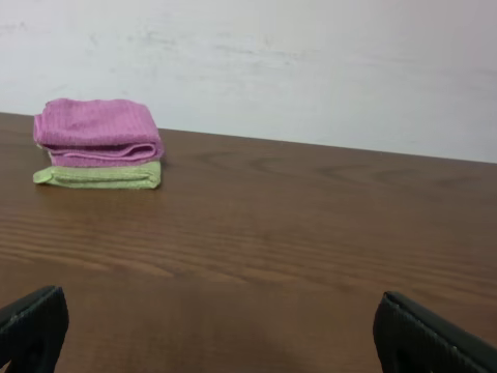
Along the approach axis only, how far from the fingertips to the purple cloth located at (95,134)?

34 cm

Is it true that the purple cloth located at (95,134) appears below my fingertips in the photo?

no

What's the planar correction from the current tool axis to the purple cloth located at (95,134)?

left 16 cm; down 6 cm

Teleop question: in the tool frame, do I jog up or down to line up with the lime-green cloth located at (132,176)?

down

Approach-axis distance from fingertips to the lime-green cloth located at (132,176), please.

33 cm

